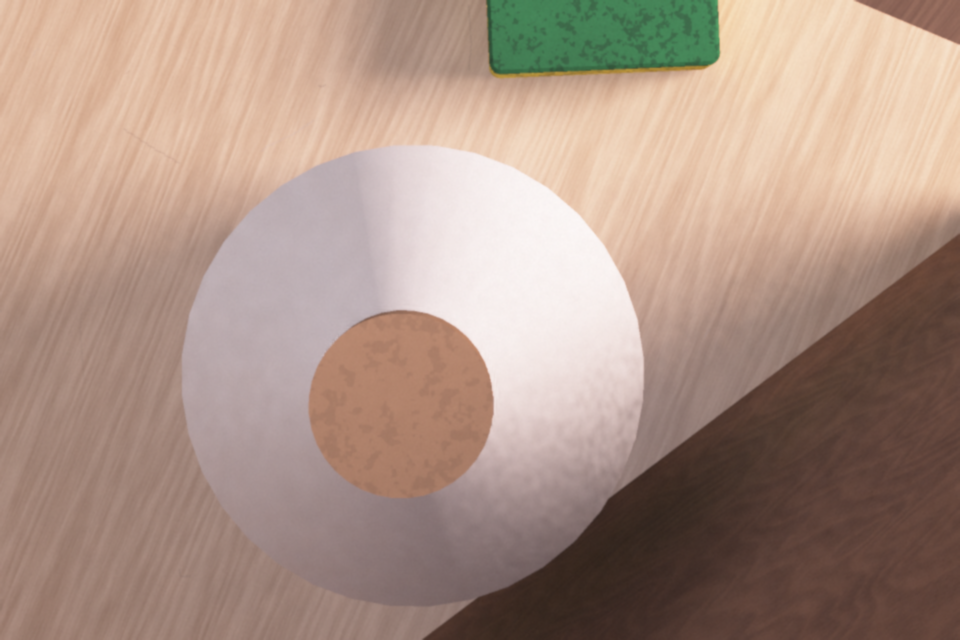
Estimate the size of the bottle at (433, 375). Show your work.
Physical span ≈ 8.7 cm
Endpoints: (182, 375), (642, 375)
Apparent span = 642 - 182 = 460 px
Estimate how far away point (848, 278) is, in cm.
76.1
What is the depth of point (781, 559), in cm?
51.1
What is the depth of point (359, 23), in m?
0.758
